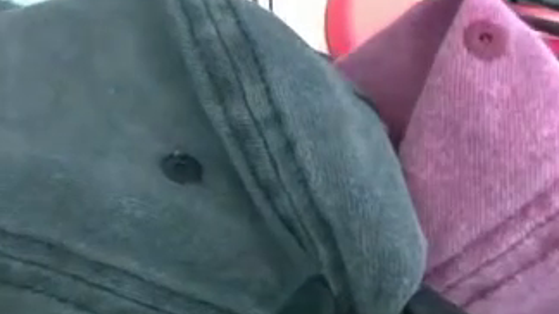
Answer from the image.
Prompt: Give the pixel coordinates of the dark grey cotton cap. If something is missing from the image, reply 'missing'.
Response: <61, 216>

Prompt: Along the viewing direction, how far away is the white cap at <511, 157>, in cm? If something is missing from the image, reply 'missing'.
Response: missing

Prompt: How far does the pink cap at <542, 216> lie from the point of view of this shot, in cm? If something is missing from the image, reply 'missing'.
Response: Around 10.9 centimeters.

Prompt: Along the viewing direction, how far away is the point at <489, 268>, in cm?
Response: Around 10.9 centimeters.

